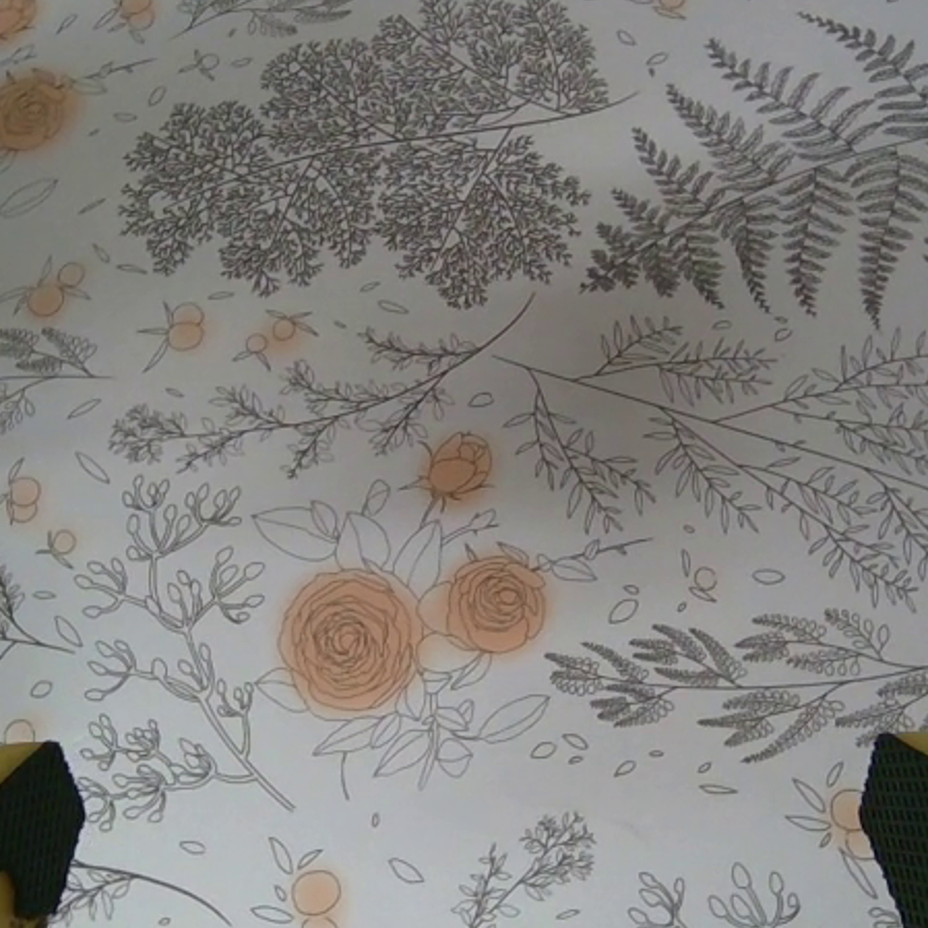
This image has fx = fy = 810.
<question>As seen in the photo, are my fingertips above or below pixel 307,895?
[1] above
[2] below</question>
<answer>[1]</answer>
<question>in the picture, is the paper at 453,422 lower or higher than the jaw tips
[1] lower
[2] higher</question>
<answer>[2]</answer>
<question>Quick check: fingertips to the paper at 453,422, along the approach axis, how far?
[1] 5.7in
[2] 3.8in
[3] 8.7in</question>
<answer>[1]</answer>
